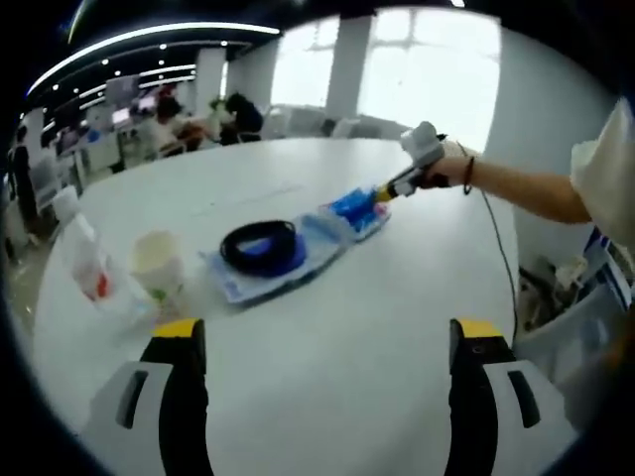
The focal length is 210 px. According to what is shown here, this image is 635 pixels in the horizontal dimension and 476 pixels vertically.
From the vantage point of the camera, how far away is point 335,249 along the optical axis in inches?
12.56

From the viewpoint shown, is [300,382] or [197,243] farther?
[197,243]

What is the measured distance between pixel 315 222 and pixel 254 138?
242.4 centimetres

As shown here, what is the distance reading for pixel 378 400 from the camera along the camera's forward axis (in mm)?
151

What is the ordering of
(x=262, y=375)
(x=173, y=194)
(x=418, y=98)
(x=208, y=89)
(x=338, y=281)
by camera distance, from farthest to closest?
(x=208, y=89), (x=418, y=98), (x=173, y=194), (x=338, y=281), (x=262, y=375)

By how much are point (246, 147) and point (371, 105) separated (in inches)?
83.86

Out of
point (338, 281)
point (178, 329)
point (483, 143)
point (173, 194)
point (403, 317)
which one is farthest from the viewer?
point (483, 143)

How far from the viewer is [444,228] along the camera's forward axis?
0.46m

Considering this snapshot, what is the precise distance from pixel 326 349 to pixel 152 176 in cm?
74.0

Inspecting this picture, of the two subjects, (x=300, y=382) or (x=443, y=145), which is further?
(x=443, y=145)

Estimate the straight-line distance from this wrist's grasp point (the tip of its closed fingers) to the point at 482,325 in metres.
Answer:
0.10

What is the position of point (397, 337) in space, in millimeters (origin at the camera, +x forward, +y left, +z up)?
(215, -84, -123)

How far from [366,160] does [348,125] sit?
638 millimetres

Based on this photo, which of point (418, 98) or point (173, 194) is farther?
point (418, 98)

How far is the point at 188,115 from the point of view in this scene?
3.87 m

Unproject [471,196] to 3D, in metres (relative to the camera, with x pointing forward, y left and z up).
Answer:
(0.756, -0.640, 0.158)

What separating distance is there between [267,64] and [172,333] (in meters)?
5.07

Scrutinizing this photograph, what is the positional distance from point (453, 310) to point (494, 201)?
89.4 cm

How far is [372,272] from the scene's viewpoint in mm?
305

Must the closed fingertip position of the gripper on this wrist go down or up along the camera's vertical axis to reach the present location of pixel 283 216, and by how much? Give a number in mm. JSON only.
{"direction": "up", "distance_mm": 82}

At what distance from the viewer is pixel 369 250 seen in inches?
13.78

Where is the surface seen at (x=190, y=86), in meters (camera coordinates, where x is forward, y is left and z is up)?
(3.627, 3.550, 3.811)

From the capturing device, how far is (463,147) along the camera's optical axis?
1726 millimetres

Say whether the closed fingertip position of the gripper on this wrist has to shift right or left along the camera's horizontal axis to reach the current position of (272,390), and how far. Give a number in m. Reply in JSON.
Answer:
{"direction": "left", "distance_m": 0.047}

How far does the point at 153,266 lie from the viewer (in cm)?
15.4

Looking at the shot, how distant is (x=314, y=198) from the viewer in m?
0.48

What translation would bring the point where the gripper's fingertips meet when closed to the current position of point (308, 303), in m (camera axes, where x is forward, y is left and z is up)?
(0.121, 0.019, -0.036)
